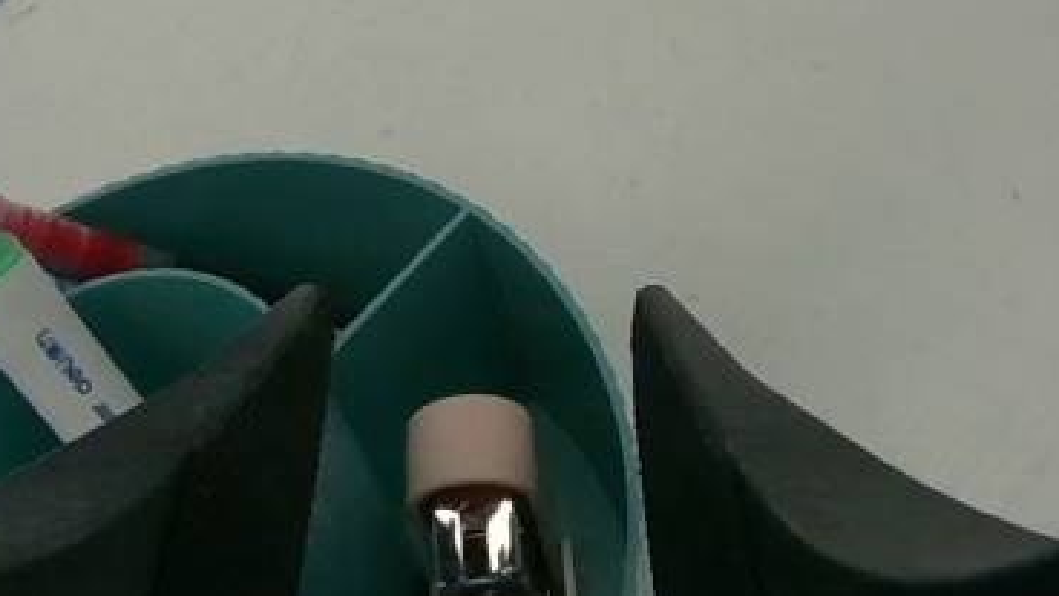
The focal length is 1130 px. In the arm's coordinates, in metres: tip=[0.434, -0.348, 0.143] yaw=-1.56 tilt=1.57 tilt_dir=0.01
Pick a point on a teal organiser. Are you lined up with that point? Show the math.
Teal organiser: at (410, 332)
Where the gripper would land if it went straight down: (513, 484)
Offset right in the picture ≈ -0.019 m
Offset up in the picture ≈ 0.033 m
Picture right, in the arm's axes = (cos(yaw), sin(yaw)) = (cos(-1.56), sin(-1.56)) = (0.011, -1.000)
Picture up, in the arm's axes = (-sin(yaw), cos(yaw)) = (1.000, 0.011)
Move = offset right · picture right + offset up · picture up = -0.019 · (0.011, -1.000) + 0.033 · (1.000, 0.011) = (0.033, 0.019) m
Goal = tip + move = (0.434, -0.348) + (0.033, 0.019) = (0.467, -0.329) m
Distance to move = √(0.033² + 0.019²) = 0.038 m
Lined up (within 0.02 m)? 0.038 ≥ 0.02, so no
